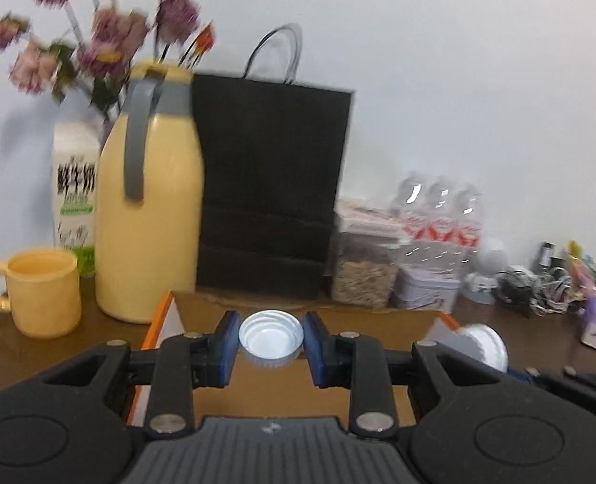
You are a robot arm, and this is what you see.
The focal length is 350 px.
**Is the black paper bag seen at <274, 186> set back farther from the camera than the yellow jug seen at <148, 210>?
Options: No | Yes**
Yes

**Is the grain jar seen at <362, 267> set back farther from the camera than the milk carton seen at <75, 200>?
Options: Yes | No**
Yes

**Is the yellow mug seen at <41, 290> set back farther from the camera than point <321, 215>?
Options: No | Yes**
No

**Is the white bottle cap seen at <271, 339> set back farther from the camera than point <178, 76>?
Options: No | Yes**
No

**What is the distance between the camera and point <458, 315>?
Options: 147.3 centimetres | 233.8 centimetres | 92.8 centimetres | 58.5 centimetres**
58.5 centimetres

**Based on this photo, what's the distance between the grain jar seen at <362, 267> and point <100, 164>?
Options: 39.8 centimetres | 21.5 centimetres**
39.8 centimetres

